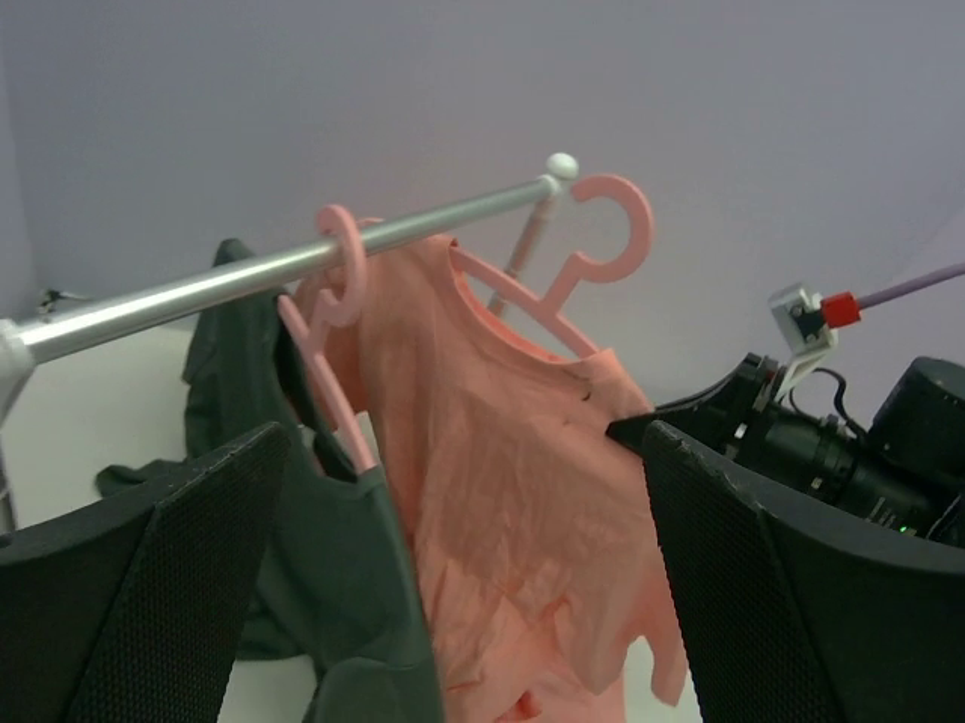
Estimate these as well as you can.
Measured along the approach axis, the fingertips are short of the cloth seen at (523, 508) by 181 mm.
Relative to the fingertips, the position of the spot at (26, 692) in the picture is lower.
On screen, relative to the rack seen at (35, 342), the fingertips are lower.
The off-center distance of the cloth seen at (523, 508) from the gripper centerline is 39 mm to the right.
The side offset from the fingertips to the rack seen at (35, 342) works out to 183 mm to the left.
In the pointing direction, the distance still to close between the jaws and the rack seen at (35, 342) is 91 mm.
